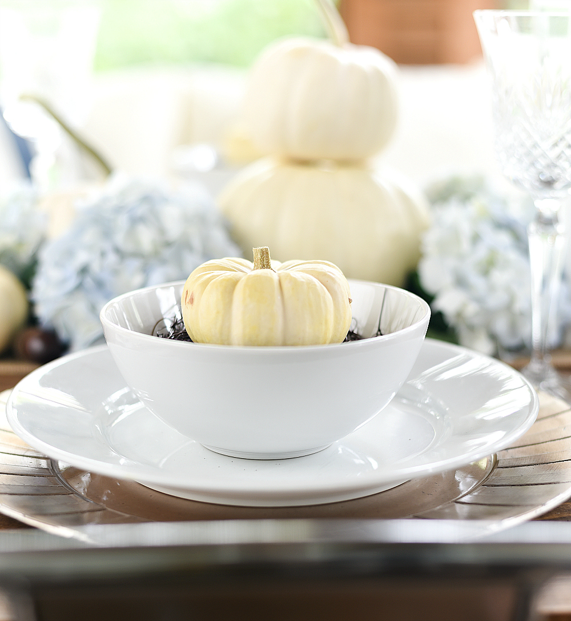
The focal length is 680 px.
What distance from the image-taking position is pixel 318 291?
1.27ft

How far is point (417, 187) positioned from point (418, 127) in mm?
839

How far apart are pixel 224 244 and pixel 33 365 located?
9.8 inches

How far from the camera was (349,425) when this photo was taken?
37cm

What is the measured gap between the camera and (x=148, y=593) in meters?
0.21

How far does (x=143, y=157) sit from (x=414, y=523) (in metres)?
2.06

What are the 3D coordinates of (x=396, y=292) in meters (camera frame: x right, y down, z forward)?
(0.07, -0.01, 0.44)

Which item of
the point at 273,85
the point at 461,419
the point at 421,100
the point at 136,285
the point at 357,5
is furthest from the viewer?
the point at 357,5

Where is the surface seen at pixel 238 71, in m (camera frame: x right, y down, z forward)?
(-0.20, -1.02, 2.91)

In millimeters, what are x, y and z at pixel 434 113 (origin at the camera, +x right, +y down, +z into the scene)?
(451, -593, 2062)

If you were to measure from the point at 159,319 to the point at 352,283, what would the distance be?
0.44 feet

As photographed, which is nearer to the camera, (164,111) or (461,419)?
(461,419)

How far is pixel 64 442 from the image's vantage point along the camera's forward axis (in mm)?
358

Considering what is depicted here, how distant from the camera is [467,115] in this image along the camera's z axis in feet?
6.73

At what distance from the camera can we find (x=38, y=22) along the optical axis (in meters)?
1.19

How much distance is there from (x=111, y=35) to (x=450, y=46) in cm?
180

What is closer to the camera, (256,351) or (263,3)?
(256,351)

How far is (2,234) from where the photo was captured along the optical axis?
803 millimetres

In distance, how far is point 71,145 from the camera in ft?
5.66

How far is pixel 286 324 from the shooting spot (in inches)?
14.8

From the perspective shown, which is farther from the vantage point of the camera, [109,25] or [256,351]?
[109,25]

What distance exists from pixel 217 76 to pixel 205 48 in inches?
65.6

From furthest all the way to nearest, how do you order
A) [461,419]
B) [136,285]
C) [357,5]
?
[357,5]
[136,285]
[461,419]
